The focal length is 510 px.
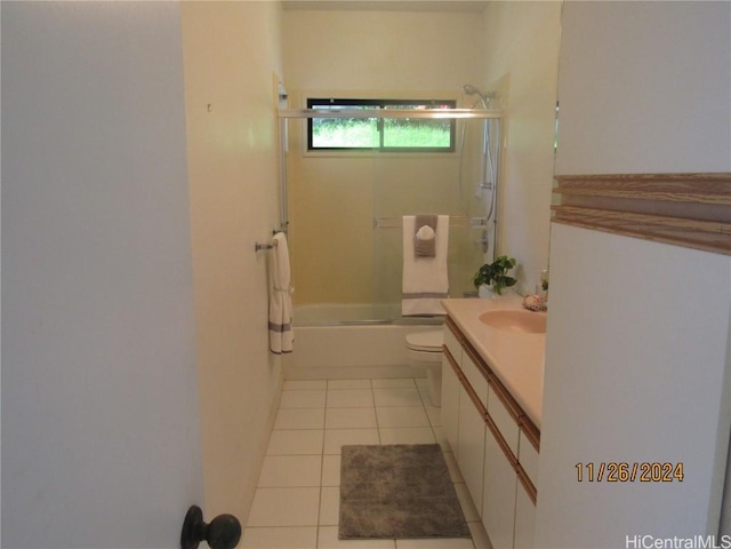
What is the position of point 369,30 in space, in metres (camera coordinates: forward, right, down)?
(4.07, 0.03, -1.94)

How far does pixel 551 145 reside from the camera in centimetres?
267

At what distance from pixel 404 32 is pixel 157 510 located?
414 cm

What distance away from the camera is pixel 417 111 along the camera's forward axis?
11.8 feet

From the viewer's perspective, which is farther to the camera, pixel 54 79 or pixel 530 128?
pixel 530 128

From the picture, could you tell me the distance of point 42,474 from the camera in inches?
15.7

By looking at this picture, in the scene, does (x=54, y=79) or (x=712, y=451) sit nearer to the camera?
(x=54, y=79)

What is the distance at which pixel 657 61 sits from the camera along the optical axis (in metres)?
0.64

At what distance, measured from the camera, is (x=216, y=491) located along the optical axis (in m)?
1.68

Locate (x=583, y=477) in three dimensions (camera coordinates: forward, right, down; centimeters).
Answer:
(83, 35, 33)

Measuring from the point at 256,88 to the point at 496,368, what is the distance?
1.85 m

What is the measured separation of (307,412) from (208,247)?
1911 mm

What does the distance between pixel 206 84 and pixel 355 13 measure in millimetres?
2876

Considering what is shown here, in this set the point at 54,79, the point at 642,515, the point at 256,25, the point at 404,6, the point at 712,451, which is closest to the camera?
the point at 54,79

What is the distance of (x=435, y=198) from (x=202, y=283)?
2573 millimetres

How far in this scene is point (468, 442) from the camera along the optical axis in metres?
2.17

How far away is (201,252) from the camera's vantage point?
60.6 inches

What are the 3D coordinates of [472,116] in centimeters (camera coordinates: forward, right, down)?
(359, 75, -111)

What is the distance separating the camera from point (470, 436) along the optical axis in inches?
84.5

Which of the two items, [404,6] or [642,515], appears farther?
[404,6]

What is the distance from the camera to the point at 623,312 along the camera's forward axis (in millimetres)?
714

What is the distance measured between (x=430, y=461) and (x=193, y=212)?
1.85 meters

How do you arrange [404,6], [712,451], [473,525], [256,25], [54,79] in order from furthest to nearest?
[404,6] → [256,25] → [473,525] → [712,451] → [54,79]
